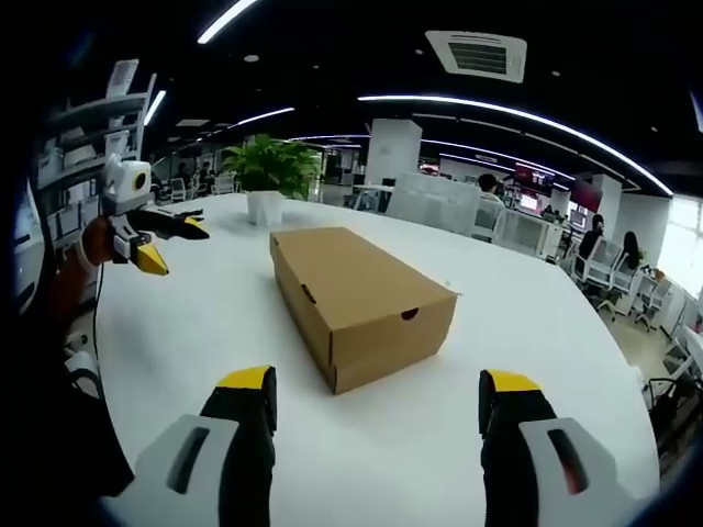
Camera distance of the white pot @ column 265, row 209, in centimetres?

Approx. 72.7 centimetres.

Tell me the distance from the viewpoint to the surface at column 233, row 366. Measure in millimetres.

Approx. 224 millimetres.

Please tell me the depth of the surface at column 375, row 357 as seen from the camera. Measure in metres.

Approx. 0.215 metres.

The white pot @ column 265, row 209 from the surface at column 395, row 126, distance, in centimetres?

Approx. 474.3 centimetres.

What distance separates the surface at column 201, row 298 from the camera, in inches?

Approx. 12.9 inches.

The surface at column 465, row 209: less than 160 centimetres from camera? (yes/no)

Yes.

